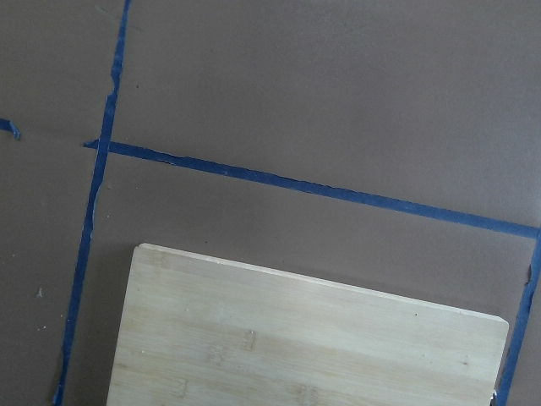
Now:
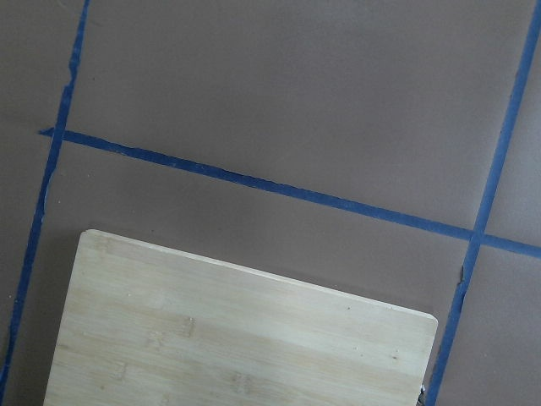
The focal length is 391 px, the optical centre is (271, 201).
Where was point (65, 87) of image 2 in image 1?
[108, 97]
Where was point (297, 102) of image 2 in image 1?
[352, 102]
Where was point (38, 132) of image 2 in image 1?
[82, 145]
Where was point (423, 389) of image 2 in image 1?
[494, 394]
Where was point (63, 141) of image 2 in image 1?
[109, 153]
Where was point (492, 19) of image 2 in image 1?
out of view
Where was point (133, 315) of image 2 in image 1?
[193, 330]
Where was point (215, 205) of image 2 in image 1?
[271, 212]
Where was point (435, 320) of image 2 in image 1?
[506, 323]
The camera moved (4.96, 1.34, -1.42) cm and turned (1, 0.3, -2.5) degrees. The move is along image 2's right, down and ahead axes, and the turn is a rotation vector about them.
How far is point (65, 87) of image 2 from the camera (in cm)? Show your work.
Same point in image 1: (108, 97)
Lens distortion: small
With the camera's turn undone = (108, 97) rotated by (-1, -0.3, 2.5) degrees = (111, 97)
Shift in x = 111 - 65 = 46 px
Pixels from centre = 111 - 271 = -160 px
Depth = (focal length × move right - pixels from centre × move ahead) / shift = (391 × 4.96 - (-160) × (-1.42)) / 46 = (1939.36 - 227.2) / 46 = 1712.16 / 46 = 37.2 cm
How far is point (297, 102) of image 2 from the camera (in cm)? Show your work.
Same point in image 1: (352, 102)
Lens distortion: small
With the camera's turn undone = (352, 102) rotated by (-1, -0.3, 2.5) degrees = (354, 113)
Shift in x = 354 - 297 = 57 px
Pixels from centre = 354 - 271 = 83 px
Depth = (focal length × move right - pixels from centre × move ahead) / shift = (391 × 4.96 - 83 × (-1.42)) / 57 = (1939.36 - (-117.86)) / 57 = 2057.22 / 57 = 36.1 cm
